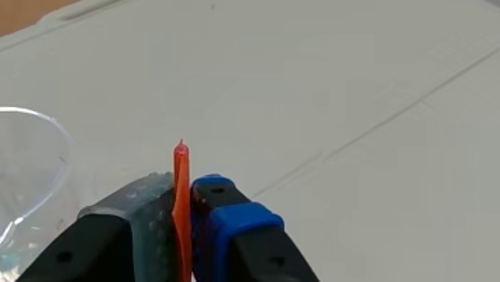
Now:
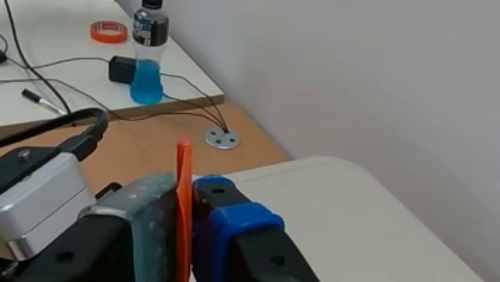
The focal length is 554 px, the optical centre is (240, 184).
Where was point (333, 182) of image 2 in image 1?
out of view
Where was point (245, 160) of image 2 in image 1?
out of view
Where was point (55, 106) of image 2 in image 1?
out of view
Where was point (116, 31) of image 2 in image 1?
out of view
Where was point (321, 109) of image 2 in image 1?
out of view
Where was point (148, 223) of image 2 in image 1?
on the gripper
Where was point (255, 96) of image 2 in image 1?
out of view
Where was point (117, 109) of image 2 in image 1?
out of view
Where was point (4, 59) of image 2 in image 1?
out of view
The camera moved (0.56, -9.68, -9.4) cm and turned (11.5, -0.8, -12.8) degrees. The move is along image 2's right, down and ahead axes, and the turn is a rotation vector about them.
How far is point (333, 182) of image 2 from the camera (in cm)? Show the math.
In image 1: out of view, so can't triangulate
Depth by eye ≈ 69.1 cm
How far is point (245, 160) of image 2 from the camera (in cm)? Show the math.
In image 1: out of view, so can't triangulate
Depth by eye ≈ 108.0 cm
